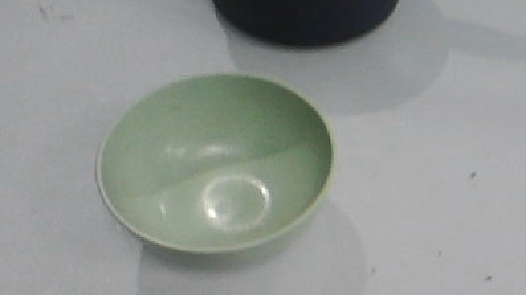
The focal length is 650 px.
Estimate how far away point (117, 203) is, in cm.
37.5
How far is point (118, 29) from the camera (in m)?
0.516
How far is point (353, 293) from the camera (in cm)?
39.0
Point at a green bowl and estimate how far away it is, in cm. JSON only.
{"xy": [215, 164], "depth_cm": 44.5}
